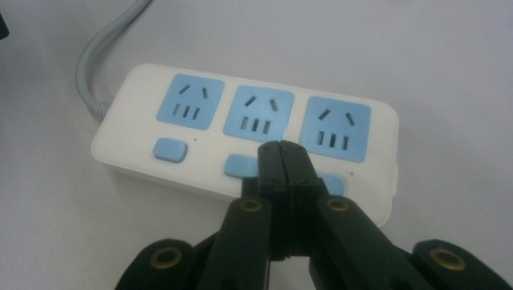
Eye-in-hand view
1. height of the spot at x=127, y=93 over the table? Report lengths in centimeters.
2.8
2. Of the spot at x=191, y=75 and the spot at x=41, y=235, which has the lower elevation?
spot at x=41, y=235
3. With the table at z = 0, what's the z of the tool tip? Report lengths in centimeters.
5.0
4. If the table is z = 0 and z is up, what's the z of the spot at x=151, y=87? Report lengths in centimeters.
2.8
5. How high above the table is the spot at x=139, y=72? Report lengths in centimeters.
2.8
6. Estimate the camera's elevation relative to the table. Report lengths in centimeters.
15.8
